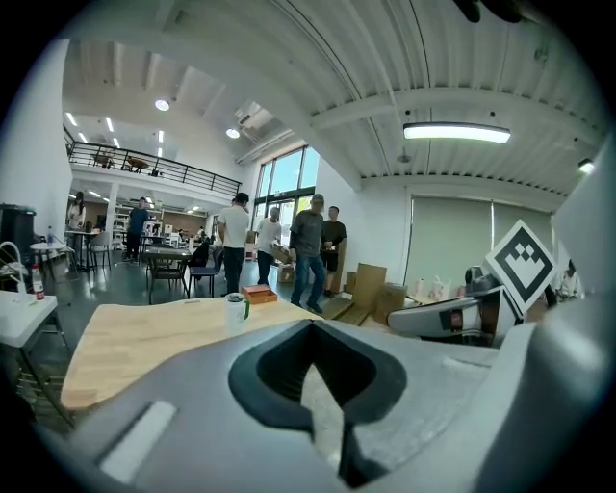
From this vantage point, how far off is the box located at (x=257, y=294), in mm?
1173 mm
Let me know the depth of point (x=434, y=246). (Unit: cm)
230.6 cm
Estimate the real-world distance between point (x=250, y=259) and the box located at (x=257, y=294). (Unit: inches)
175.9 in
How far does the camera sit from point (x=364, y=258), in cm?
294.9 cm
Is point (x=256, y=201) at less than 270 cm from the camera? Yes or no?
no
